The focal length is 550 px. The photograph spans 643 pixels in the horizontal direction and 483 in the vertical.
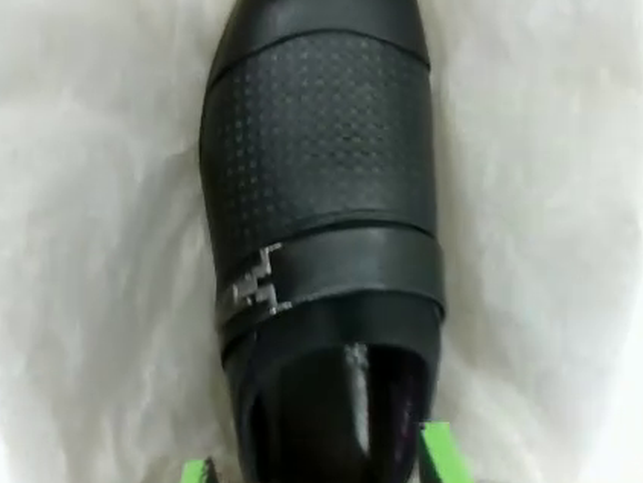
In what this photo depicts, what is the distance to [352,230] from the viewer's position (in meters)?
0.164

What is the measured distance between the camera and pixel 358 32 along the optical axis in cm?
17.4

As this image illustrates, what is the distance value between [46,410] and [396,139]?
14.0 centimetres

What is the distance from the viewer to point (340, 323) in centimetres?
15.9

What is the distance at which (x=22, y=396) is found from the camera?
14.0 centimetres

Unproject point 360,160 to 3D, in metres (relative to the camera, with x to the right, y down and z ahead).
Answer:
(0.012, -0.025, 0.168)

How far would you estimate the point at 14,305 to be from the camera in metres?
0.139

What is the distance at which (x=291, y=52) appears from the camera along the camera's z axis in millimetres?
171

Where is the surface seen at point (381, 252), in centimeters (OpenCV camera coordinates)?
(1.8, 0.3, 16.3)

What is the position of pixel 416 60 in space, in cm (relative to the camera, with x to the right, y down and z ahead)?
(3.3, -6.4, 18.5)

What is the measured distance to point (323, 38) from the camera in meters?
0.172

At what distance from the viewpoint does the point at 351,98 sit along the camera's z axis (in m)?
0.170

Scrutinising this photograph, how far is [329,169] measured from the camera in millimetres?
167

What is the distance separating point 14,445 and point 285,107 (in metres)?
0.132
